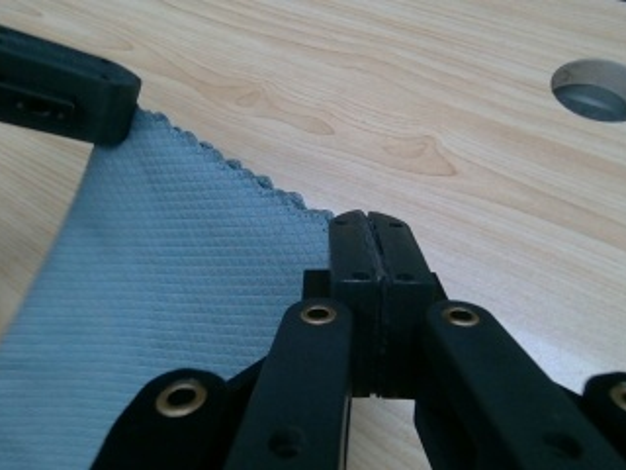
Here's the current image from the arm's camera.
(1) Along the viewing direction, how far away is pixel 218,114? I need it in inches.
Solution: 9.7 in, roughly.
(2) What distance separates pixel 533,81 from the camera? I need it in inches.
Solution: That's 9.0 in.
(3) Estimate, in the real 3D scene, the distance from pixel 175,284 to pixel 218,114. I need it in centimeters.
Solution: Around 14.4 cm.
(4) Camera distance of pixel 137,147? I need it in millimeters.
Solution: It's 135 mm away.
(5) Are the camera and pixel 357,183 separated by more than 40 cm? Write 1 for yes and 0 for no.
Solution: 0
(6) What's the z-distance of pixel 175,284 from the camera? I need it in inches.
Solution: The depth is 5.1 in.
